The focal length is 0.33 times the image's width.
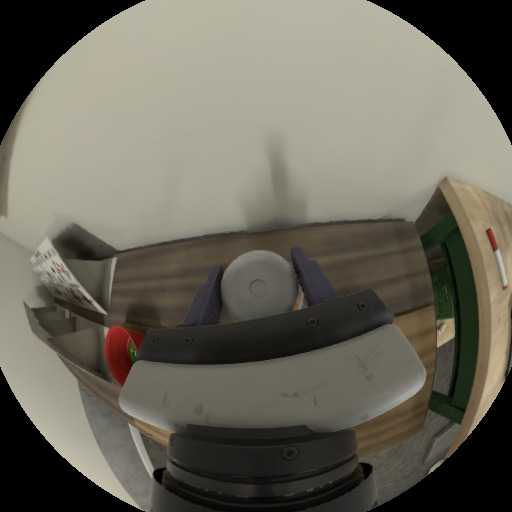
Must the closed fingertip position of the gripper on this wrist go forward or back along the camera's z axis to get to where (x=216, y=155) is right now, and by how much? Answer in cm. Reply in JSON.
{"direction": "forward", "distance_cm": 4.8}

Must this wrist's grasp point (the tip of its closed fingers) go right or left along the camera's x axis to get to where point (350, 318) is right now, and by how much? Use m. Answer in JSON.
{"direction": "right", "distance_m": 0.032}

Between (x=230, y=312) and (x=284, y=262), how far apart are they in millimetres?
54

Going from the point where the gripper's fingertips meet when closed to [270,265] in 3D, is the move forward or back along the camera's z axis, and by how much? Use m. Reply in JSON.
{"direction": "back", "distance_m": 0.027}

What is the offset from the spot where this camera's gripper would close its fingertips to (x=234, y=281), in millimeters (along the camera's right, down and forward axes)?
(-18, 10, -26)

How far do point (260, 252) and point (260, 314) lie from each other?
4.7cm

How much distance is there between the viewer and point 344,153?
0.191 metres

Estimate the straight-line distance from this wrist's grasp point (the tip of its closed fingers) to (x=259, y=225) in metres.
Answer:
0.248

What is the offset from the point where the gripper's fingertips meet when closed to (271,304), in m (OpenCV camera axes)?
(0.010, 0.025, -0.037)

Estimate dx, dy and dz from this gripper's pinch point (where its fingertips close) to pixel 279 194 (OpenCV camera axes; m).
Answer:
(0.041, -0.120, 0.134)

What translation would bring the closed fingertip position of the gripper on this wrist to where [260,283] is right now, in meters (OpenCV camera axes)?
(0.002, 0.011, -0.029)

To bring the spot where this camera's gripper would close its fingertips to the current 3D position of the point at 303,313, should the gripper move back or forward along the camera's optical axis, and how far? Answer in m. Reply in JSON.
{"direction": "back", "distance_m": 0.092}

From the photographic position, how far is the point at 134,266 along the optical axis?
399 mm

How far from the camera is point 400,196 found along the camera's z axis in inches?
10.15

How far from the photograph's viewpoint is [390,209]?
307mm

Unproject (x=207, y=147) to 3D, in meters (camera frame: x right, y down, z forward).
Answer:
(-0.065, -0.145, 0.186)

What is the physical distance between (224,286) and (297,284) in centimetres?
5.4

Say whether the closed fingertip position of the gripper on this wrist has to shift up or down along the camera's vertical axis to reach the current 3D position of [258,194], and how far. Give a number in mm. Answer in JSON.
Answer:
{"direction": "up", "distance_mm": 119}

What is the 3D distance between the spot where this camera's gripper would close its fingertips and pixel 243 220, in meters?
0.232

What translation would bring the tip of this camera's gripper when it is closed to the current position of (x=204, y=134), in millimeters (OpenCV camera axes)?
(-66, -162, 14)
